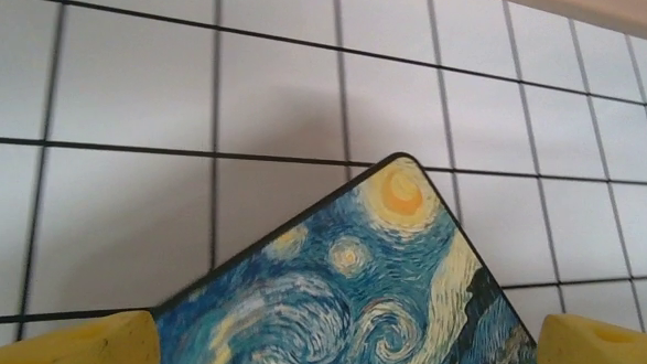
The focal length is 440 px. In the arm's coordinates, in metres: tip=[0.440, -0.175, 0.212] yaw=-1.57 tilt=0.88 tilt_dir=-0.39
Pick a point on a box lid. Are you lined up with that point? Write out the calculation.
Box lid: at (366, 328)
Where the gripper would land, going straight down: (237, 331)
Offset right in the picture ≈ 0.063 m
Offset up in the picture ≈ 0.001 m
Picture right, in the arm's axes = (cos(yaw), sin(yaw)) = (cos(-1.57), sin(-1.57)) = (0.001, -1.000)
Picture up, in the arm's axes = (-sin(yaw), cos(yaw)) = (1.000, 0.001)
Move = offset right · picture right + offset up · picture up = 0.063 · (0.001, -1.000) + 0.001 · (1.000, 0.001) = (0.001, -0.063) m
New position = tip + move = (0.440, -0.175) + (0.001, -0.063) = (0.441, -0.238) m
Distance to move = √(0.001² + (-0.063)²) = 0.063 m
Lined up (within 0.02 m)? 0.063 ≥ 0.02, so no
